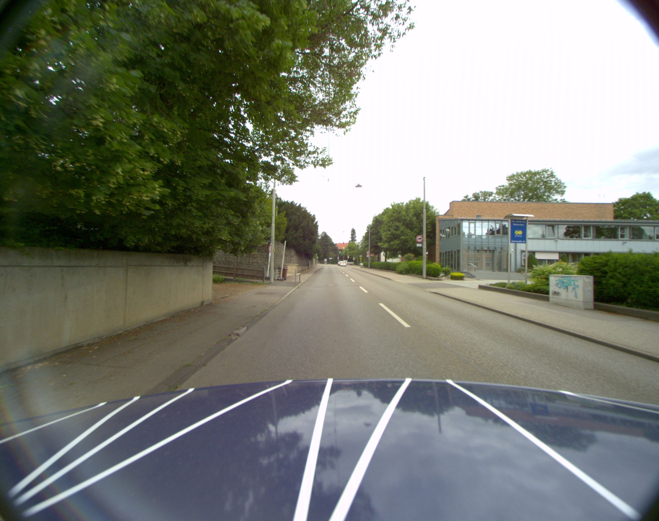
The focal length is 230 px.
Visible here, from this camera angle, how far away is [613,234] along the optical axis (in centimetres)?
2808

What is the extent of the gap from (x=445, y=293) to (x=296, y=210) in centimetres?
2187

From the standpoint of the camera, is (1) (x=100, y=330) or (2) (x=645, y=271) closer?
(1) (x=100, y=330)

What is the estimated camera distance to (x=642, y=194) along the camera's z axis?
1474 inches

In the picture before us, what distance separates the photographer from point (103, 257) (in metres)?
4.58

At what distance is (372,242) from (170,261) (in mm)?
44382

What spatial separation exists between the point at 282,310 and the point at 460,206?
30.0m

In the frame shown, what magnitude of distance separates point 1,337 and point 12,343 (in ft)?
0.46

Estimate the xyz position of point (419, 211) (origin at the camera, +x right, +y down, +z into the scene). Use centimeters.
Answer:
(1279, -749, 3336)

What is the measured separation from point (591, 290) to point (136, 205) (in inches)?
450

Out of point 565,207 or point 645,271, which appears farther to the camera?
point 565,207

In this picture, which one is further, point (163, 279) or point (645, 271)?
point (645, 271)

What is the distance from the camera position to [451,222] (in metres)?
27.1

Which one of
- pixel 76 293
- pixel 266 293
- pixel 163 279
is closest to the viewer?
pixel 76 293

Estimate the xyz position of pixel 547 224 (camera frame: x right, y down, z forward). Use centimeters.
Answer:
(2323, -414, 2480)

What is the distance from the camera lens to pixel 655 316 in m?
5.94

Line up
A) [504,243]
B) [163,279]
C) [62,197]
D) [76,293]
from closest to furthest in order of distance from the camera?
1. [62,197]
2. [76,293]
3. [163,279]
4. [504,243]

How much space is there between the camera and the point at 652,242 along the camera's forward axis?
81.2 feet

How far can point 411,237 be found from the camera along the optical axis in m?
33.0

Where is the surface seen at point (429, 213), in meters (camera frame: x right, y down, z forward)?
(13.71, -6.92, 32.07)

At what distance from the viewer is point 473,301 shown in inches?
362

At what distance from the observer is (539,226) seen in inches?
1000

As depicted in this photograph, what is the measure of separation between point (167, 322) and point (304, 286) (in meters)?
9.68
